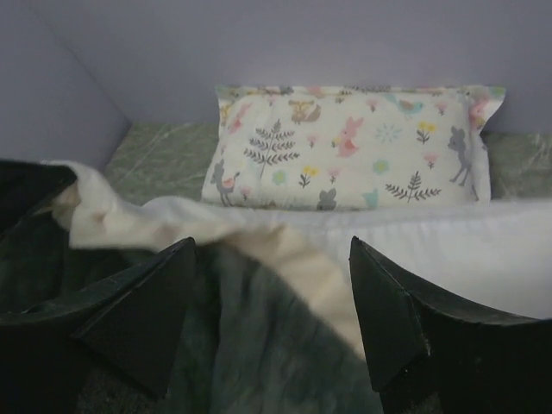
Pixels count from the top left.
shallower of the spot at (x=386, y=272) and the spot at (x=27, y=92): The spot at (x=386, y=272)
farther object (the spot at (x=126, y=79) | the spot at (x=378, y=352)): The spot at (x=126, y=79)
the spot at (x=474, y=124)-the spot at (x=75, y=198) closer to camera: The spot at (x=75, y=198)
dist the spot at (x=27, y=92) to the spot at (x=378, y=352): 866 mm
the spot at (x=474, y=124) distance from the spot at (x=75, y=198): 588 mm
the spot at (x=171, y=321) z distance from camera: 119 mm
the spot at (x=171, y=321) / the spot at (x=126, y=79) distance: 838 mm
